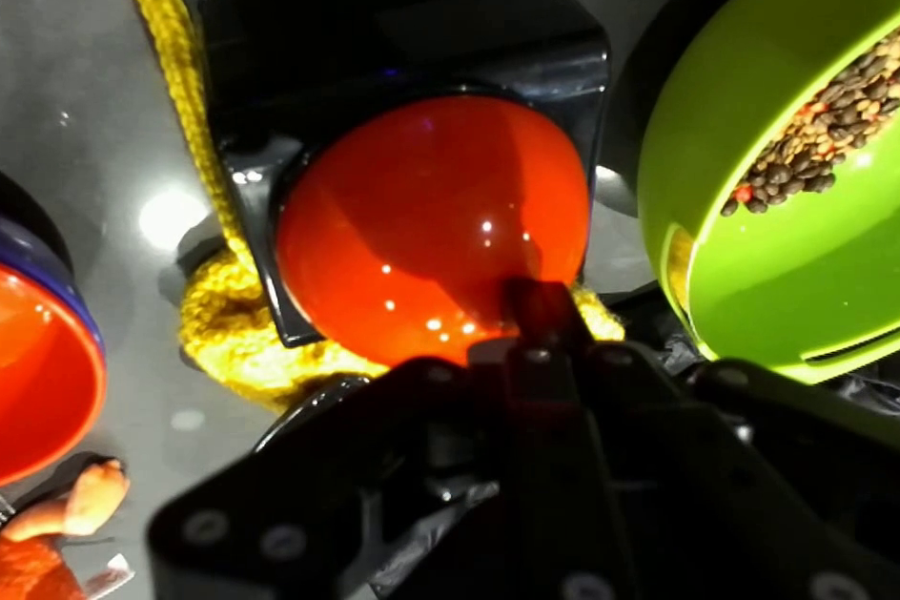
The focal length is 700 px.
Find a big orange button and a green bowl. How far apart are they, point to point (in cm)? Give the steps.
Big orange button: pixel (436, 207), depth: about 16.7 cm
Green bowl: pixel (813, 283), depth: about 33.2 cm
Gap across the image: about 18.6 cm
Depth gap = 33.2 - 16.7 = 16.5 cm
Straight-line distance = sqrt(gap across the image^2 + depth gap^2) = sqrt(18.6^2 + 16.5^2) = 24.9 cm
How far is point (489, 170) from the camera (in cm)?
16.9
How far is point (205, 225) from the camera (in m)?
0.281
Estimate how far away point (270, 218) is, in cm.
18.7
